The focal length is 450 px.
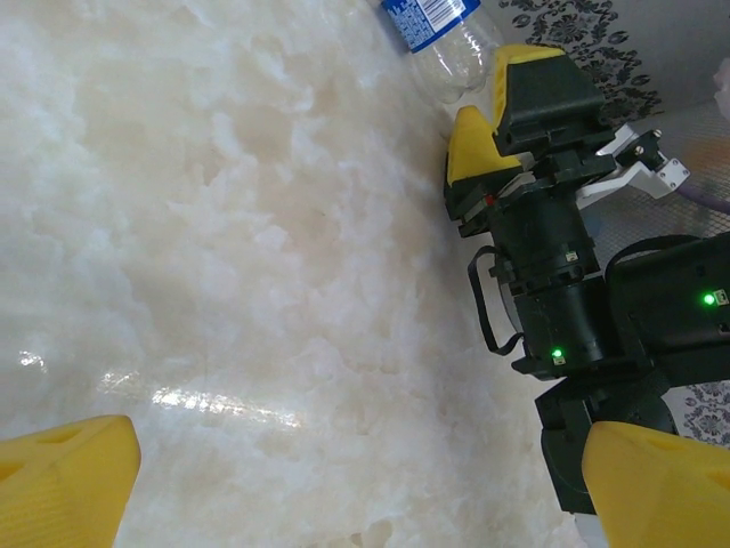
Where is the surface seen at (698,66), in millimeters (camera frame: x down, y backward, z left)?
(-183, -385, -296)

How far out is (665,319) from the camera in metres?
0.239

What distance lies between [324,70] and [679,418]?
2.547 feet

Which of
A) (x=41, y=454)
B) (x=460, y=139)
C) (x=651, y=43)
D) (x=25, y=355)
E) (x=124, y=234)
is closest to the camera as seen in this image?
(x=41, y=454)

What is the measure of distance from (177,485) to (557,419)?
215 millimetres

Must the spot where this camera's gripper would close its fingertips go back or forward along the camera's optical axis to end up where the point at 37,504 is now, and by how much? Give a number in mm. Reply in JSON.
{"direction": "back", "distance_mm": 28}

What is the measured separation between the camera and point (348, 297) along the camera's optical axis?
29.9cm

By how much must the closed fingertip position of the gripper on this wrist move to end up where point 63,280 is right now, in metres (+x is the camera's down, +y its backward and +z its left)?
(-0.033, -0.099, 0.128)

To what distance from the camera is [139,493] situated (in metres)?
0.211

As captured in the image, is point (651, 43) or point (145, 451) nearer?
point (145, 451)

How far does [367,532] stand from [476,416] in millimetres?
141

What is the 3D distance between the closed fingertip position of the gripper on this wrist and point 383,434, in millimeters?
237

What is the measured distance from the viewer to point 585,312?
0.266m

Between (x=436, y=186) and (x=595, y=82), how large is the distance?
21.1 cm

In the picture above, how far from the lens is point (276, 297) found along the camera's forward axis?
0.263 metres

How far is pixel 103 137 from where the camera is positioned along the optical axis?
204mm

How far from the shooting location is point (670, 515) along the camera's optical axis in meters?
0.070

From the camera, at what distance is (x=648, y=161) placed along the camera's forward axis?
29.0 cm

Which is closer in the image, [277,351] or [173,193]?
[173,193]

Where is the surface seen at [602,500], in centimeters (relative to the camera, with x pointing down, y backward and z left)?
(4.5, -8.9, -4.9)

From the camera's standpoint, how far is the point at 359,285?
0.306m

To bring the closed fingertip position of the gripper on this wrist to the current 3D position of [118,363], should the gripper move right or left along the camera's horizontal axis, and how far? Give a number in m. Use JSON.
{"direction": "left", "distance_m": 0.111}

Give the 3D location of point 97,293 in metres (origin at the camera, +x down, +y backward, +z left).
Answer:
(0.007, -0.201, 0.117)

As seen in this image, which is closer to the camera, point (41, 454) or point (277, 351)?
point (41, 454)

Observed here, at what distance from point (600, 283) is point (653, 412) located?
0.080m

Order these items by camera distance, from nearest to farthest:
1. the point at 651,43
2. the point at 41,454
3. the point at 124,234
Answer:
the point at 41,454 → the point at 124,234 → the point at 651,43

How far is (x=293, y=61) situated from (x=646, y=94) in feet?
1.158
